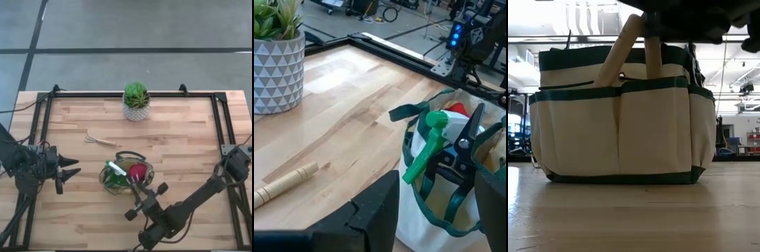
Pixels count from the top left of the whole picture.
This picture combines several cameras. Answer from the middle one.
Straight-line range from the fingertips to the green spray bottle at (428, 142): 116mm.
